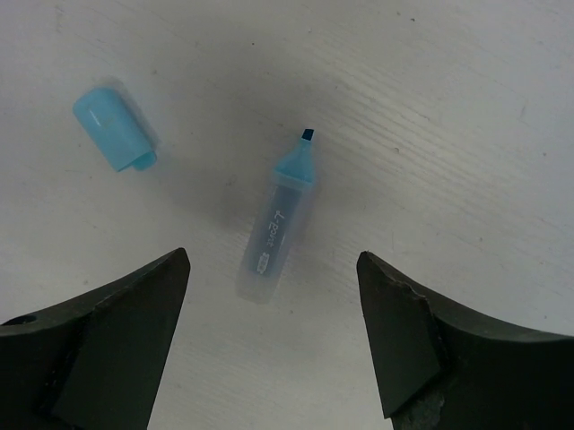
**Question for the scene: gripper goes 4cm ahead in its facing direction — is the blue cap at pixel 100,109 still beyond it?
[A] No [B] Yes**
[B] Yes

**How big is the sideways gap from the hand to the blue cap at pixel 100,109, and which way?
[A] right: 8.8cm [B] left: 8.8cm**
[B] left: 8.8cm

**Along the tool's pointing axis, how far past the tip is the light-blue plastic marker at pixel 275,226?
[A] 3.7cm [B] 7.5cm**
[A] 3.7cm

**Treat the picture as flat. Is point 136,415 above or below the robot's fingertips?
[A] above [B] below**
[B] below

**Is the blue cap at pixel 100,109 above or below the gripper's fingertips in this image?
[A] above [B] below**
[A] above

